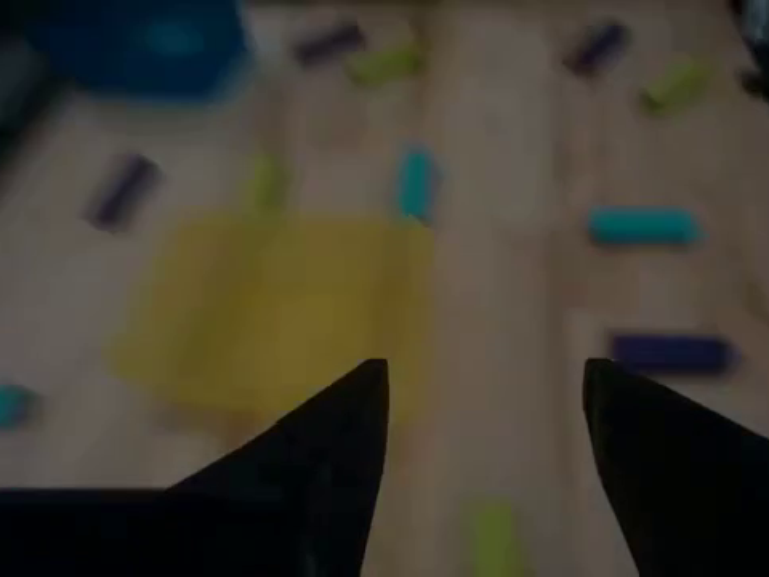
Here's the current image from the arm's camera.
Question: Tallying items from right to left across the image, does the small purple rectangular block at <649, 353> get tallied before the yellow-green block at <495, 539>? Format: JSON
Answer: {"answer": "yes"}

Question: If a push sent the small purple rectangular block at <649, 353> sliding toward the yellow-green block at <495, 539>, which direction would it head from the camera's viewpoint, right or left? Format: JSON
Answer: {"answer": "left"}

Question: If y increases upward from the bottom of the image, is the y of the small purple rectangular block at <649, 353> minus the y of the yellow-green block at <495, 539> positive or negative? Format: JSON
Answer: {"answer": "positive"}

